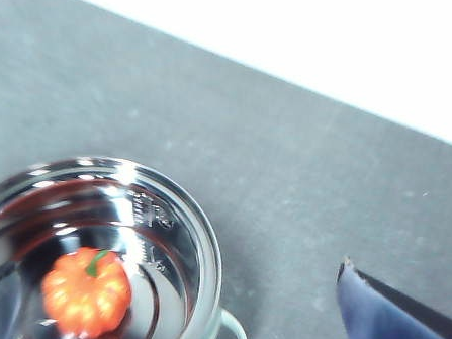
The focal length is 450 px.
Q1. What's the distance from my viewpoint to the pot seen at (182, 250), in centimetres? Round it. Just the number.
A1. 44

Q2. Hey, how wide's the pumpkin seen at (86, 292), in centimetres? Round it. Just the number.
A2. 8

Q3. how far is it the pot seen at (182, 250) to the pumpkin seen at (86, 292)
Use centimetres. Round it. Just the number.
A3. 10

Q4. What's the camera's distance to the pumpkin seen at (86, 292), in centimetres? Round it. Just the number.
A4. 40

